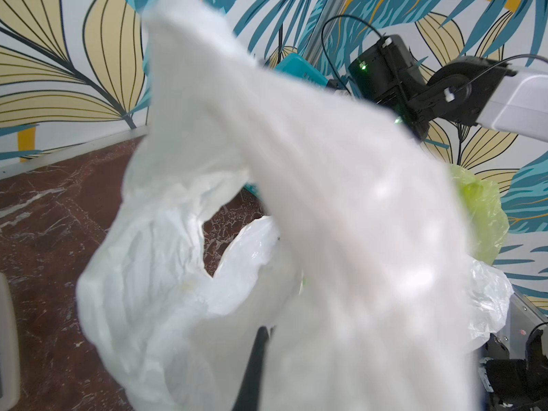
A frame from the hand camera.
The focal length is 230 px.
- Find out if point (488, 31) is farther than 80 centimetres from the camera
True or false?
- false
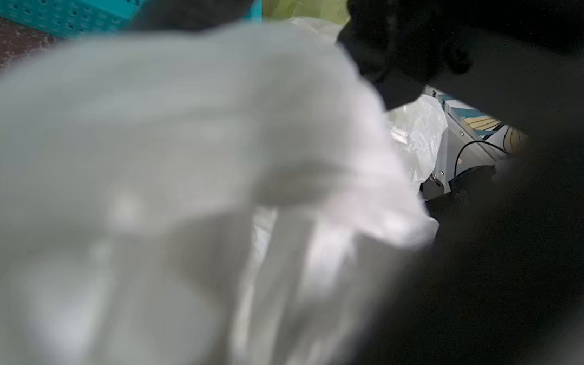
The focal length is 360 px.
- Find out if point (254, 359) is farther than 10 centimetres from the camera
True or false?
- false
